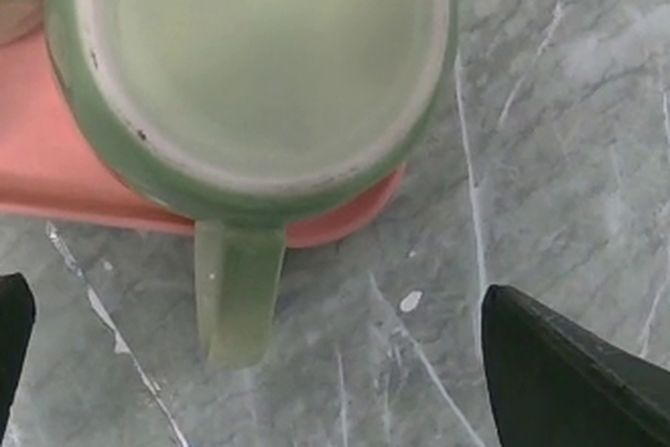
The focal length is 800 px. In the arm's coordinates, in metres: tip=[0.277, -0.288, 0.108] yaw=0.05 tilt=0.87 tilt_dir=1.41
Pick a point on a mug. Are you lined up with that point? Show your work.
Mug: pixel (252, 9)
Spot straight below the gripper: (231, 285)
Error right in the image ~ 0.000 m
Error up in the image ~ 0.054 m
Image right, in the arm's axes = (cos(yaw), sin(yaw)) = (cos(0.05), sin(0.05)) = (0.999, 0.050)
Image up, in the arm's axes = (-sin(yaw), cos(yaw)) = (-0.050, 0.999)
Move = error right * image right + error up * image up = 0.000 * (0.999, 0.050) + 0.054 * (-0.050, 0.999) = (-0.003, 0.054) m
Target = tip + move = (0.277, -0.288) + (-0.003, 0.054) = (0.274, -0.234) m
Distance to move = sqrt((-0.003)**2 + 0.054**2) = 0.054 m
Lined up (within 0.02 m)? 0.054 >= 0.02, so no
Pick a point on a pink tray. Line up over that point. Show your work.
Pink tray: pixel (13, 155)
Spot straight below the gripper: (231, 285)
Error right in the image ~ -0.051 m
Error up in the image ~ 0.029 m
Image right, in the arm's axes = (cos(yaw), sin(yaw)) = (cos(0.05), sin(0.05)) = (0.999, 0.050)
Image up, in the arm's axes = (-sin(yaw), cos(yaw)) = (-0.050, 0.999)
Move = error right * image right + error up * image up = -0.051 * (0.999, 0.050) + 0.029 * (-0.050, 0.999) = (-0.052, 0.026) m
Target = tip + move = (0.277, -0.288) + (-0.052, 0.026) = (0.225, -0.262) m
Distance to move = sqrt((-0.052)**2 + 0.026**2) = 0.058 m
Lined up before moving (within 0.02 m)? 0.058 >= 0.02, so no
